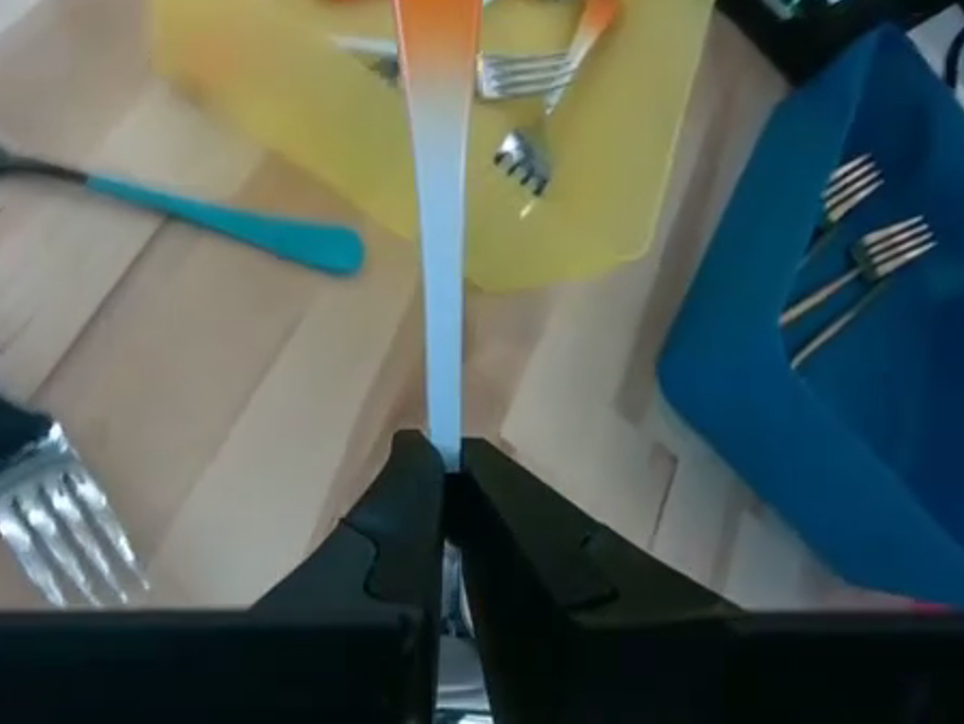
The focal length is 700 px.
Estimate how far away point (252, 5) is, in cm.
19.5
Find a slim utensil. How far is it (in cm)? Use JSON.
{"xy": [902, 241], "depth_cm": 42.1}
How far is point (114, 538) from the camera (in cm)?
19.9
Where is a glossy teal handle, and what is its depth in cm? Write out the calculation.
Location: (316, 243)
Edge pixels: (89, 178), (363, 257)
Apparent span = √((363 - 89)² + (257 - 178)²) = 285 px
True span ≈ 9.5 cm
Depth = focal length · true span / apparent span = 700 · 9.5 / 285 = 23.3 cm
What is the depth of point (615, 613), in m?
0.056
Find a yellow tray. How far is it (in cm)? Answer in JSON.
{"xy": [243, 48], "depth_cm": 21.2}
